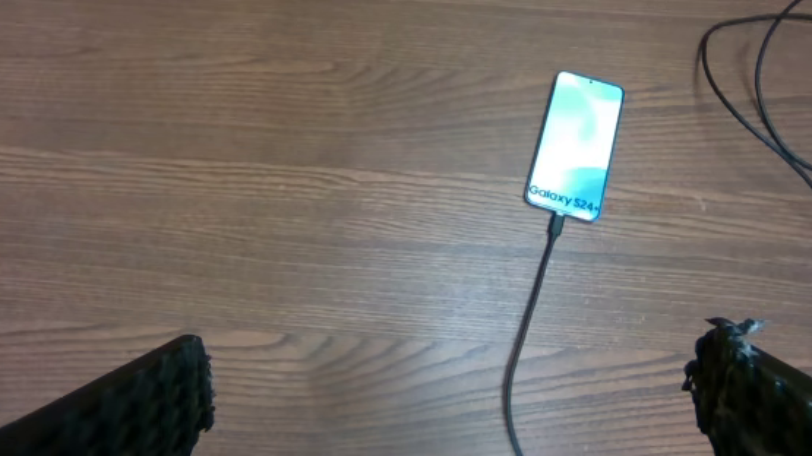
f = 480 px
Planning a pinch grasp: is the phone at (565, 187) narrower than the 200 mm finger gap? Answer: Yes
